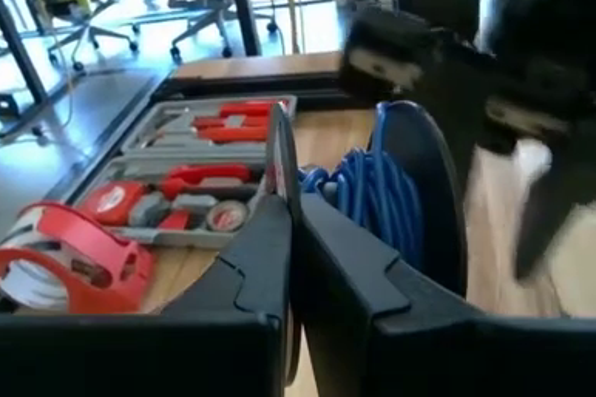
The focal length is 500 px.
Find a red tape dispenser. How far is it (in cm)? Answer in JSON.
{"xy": [64, 266], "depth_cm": 40.1}
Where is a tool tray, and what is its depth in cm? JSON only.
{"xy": [138, 144], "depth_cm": 62.7}
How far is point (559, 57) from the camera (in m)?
0.23
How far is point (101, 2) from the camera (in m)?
3.38
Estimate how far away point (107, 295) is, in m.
0.41
